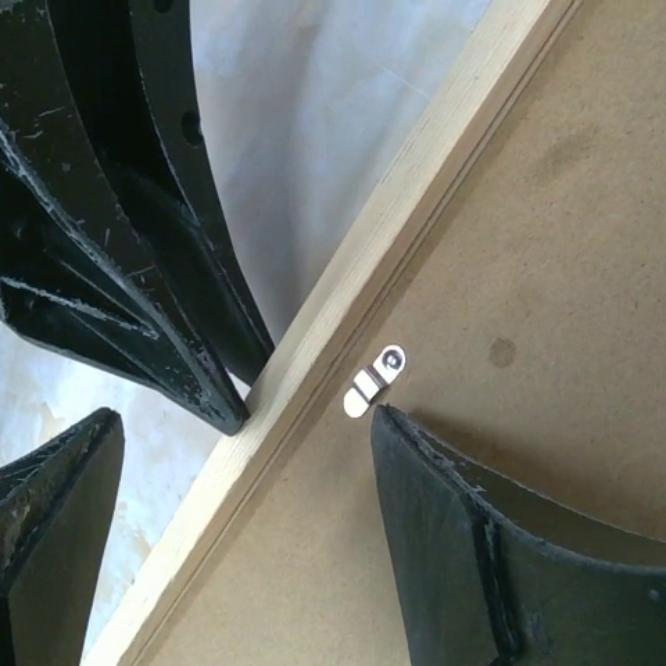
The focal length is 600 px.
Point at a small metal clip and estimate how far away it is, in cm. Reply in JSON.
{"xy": [375, 375], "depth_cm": 15.5}
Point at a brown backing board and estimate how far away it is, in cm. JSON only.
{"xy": [616, 305], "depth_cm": 11.7}
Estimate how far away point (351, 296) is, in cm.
15.4
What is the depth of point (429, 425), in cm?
14.3
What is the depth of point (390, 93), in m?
0.178
